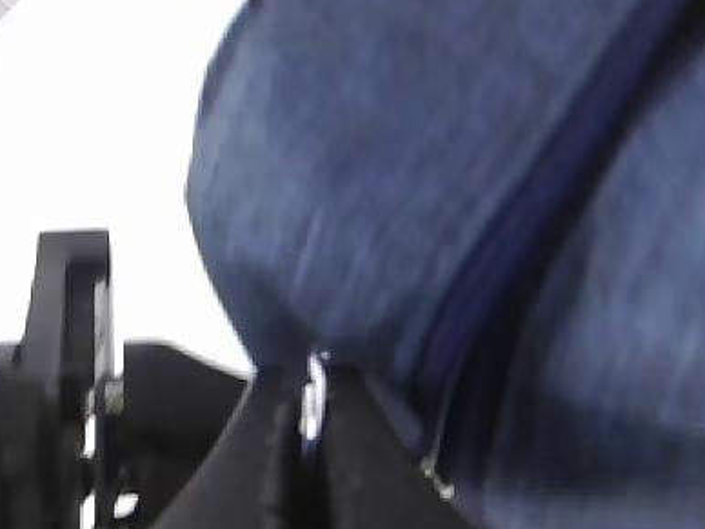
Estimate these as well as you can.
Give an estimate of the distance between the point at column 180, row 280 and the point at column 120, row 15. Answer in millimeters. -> 242 mm
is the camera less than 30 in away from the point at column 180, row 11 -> yes
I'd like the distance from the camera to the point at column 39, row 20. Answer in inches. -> 24.1 in
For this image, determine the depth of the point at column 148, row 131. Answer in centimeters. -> 47.8 cm
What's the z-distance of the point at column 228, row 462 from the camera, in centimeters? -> 9.1 cm
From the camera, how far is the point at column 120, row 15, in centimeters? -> 56.1 cm
